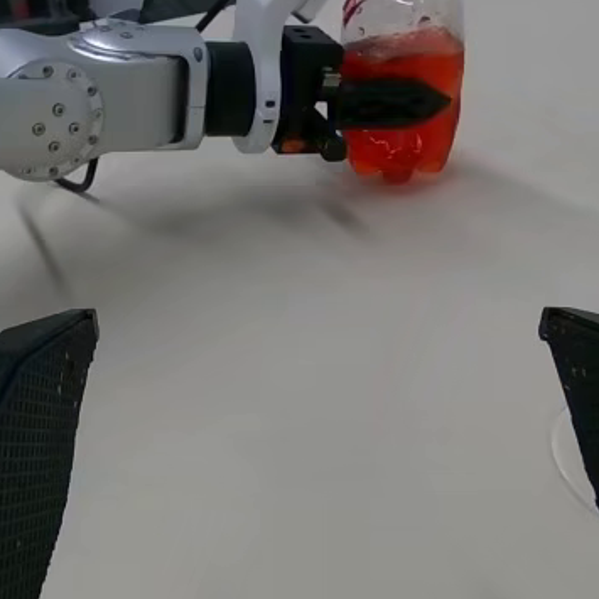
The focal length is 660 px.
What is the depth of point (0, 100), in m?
0.262
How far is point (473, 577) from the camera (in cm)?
19.5
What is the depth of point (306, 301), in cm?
30.7
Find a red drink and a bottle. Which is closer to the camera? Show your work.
Red drink: at (393, 145), depth ≈ 35.8 cm
Bottle: at (405, 10), depth ≈ 32.4 cm
Depths: 32.4 < 35.8
Closer to the camera: bottle
